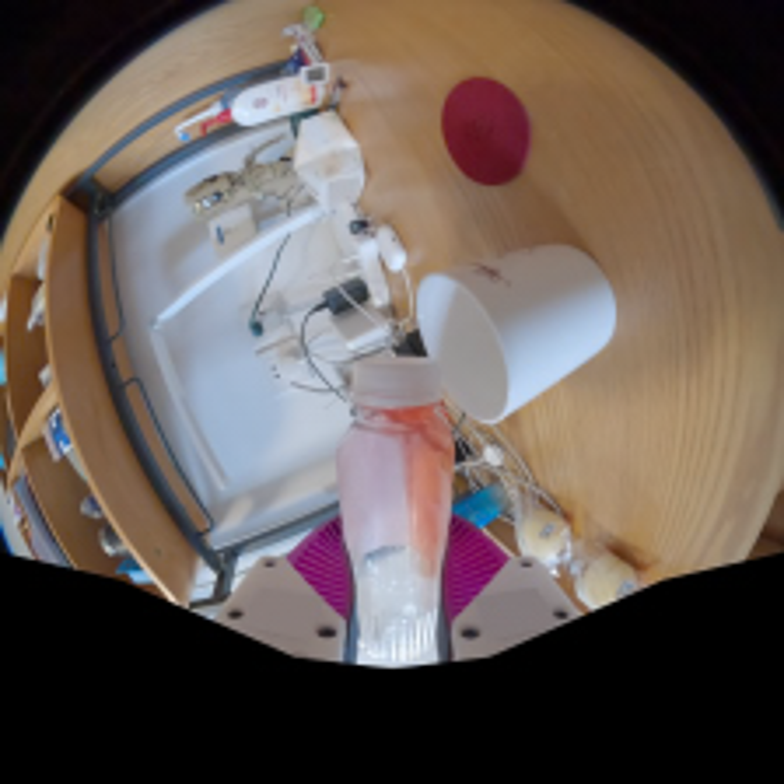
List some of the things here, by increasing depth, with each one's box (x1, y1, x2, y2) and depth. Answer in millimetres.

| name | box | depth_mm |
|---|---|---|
| white cup | [416, 245, 616, 424] | 104 |
| white box | [294, 112, 364, 210] | 300 |
| white box | [332, 304, 392, 354] | 427 |
| black power adapter | [322, 276, 371, 315] | 434 |

